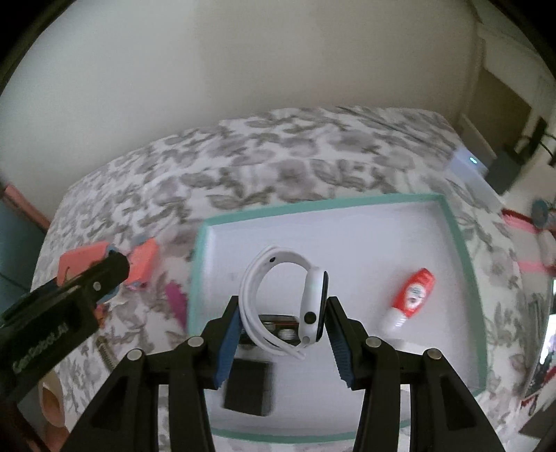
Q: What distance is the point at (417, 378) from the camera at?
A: 2.3 inches
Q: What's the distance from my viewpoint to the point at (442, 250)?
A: 7.9 inches
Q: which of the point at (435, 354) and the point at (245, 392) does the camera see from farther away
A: The point at (245, 392)
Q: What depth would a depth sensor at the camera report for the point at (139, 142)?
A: 18.2 inches
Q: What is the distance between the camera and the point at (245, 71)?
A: 13.2 inches
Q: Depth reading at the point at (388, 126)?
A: 12.3 inches
